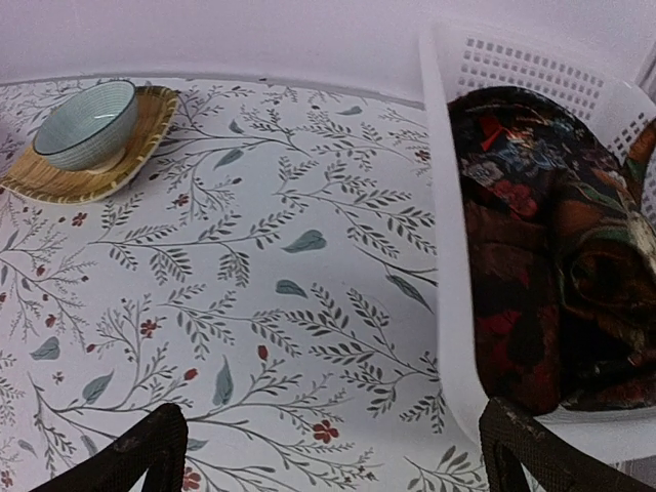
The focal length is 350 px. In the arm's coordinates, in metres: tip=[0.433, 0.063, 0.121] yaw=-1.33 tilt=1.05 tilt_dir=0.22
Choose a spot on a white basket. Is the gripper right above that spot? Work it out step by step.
White basket: pixel (465, 56)
Where the gripper would land: (330, 440)
Offset right in the image ≈ 0.137 m
Offset up in the image ≈ 0.300 m
Image right, in the arm's axes = (cos(yaw), sin(yaw)) = (cos(-1.33), sin(-1.33)) = (0.238, -0.971)
Image up, in the arm's axes = (-sin(yaw), cos(yaw)) = (0.971, 0.238)
Move = offset right × image right + offset up × image up = 0.137 × (0.238, -0.971) + 0.300 × (0.971, 0.238) = (0.324, -0.062) m
Goal = tip + move = (0.433, 0.063) + (0.324, -0.062) = (0.757, 0.001) m
Length of the move = √(0.324² + (-0.062)²) = 0.330 m
Lined up (within 0.02 m)? 0.330 ≥ 0.02, so no
